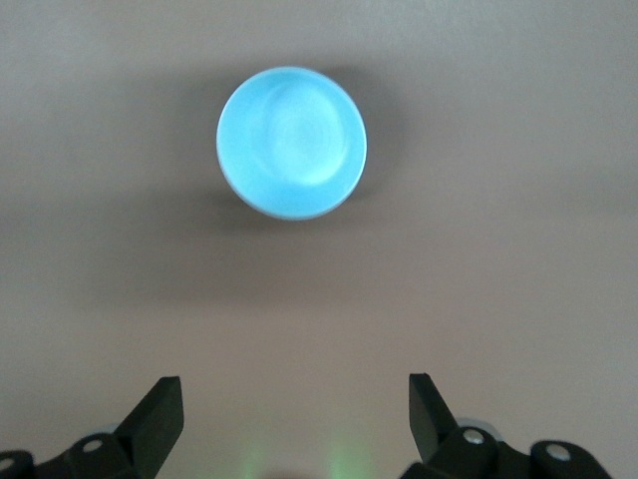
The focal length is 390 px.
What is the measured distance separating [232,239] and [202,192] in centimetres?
5.7

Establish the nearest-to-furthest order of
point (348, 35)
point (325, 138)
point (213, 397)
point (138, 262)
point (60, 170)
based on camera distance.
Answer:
point (348, 35) → point (325, 138) → point (60, 170) → point (138, 262) → point (213, 397)

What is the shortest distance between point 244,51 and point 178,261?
227mm

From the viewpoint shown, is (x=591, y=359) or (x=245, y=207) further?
(x=591, y=359)

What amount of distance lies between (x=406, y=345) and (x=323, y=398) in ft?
0.45

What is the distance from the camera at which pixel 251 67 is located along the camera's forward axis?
325mm

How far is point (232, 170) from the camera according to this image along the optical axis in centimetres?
33.4

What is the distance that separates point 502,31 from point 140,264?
16.24 inches

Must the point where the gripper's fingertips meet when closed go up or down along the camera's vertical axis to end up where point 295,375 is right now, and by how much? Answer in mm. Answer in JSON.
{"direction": "down", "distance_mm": 109}

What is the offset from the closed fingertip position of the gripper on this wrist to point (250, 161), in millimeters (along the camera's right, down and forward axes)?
(-54, -133, 190)

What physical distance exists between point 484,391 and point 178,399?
429mm

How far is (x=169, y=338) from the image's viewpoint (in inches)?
18.61

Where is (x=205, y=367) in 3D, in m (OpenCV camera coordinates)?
(-0.147, 0.161, 0.490)

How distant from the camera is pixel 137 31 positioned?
31.8cm

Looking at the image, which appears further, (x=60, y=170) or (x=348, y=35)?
(x=60, y=170)

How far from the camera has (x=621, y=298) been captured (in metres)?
0.40

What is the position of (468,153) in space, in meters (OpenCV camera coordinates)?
(0.131, -0.078, 0.343)

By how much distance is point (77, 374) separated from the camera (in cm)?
51.5

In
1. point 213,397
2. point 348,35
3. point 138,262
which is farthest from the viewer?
point 213,397

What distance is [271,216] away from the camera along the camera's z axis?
0.39m

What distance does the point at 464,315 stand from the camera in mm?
422

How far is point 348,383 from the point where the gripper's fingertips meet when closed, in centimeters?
34.3

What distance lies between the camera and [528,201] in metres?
0.36

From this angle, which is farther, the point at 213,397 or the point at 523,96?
the point at 213,397

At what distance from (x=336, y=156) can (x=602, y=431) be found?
1.592 ft

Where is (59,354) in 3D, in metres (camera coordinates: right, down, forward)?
(-0.344, 0.149, 0.501)

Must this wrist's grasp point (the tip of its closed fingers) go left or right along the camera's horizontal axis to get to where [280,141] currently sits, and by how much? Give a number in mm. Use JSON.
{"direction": "left", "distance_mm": 26}
